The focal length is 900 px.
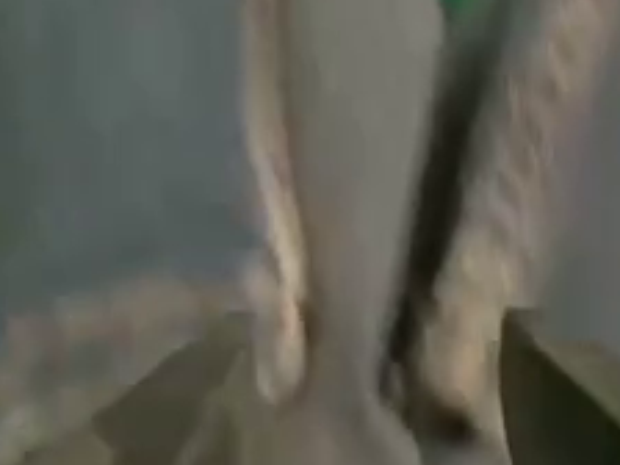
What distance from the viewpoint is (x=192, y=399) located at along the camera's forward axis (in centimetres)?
7.9

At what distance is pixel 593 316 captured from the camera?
0.592 ft

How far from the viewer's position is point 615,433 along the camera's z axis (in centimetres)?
7.7

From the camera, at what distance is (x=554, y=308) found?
6.91 inches

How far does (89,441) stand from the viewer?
0.072 m

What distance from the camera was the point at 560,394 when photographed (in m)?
0.088

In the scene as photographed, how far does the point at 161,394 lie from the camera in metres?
0.081

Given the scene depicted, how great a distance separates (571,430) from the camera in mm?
86

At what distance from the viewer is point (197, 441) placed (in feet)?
0.233
